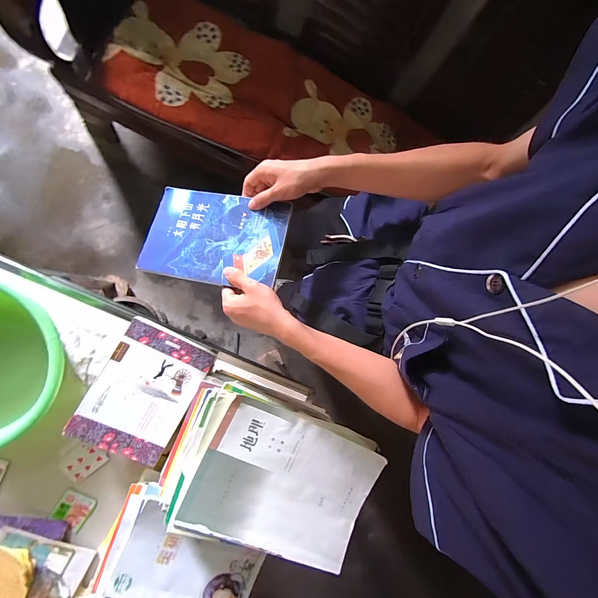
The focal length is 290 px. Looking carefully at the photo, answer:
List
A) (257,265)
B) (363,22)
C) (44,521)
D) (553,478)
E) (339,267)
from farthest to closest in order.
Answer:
(363,22)
(44,521)
(339,267)
(257,265)
(553,478)

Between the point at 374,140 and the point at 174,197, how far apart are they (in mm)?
817

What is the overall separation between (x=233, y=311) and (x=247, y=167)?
0.758 meters

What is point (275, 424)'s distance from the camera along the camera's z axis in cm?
48.1

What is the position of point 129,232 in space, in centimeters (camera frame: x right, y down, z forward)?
(-68.3, -27.0, 116.6)

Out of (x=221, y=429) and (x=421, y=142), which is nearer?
(x=221, y=429)

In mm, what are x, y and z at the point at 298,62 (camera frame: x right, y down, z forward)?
(-1, -831, 998)

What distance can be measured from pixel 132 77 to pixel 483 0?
1036 mm

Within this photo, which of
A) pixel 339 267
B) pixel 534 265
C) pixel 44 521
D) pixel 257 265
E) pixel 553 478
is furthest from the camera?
pixel 44 521

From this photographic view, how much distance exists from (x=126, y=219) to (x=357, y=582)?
223.4cm

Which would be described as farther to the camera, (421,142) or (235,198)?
(421,142)

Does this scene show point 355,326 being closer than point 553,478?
No

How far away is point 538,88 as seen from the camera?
92.5cm

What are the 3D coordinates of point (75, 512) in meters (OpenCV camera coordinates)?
(-0.485, 0.463, 0.639)

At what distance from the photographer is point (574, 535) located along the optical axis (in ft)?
0.555

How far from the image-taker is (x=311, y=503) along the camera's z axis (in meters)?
0.493

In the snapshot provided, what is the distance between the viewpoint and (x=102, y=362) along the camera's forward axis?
64.9cm

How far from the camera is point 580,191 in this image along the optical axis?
193 mm

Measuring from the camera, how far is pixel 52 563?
60.0 centimetres

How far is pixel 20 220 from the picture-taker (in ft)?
3.646

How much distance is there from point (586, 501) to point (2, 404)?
86.3 cm

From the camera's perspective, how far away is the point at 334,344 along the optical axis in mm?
408

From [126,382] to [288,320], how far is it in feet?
1.148
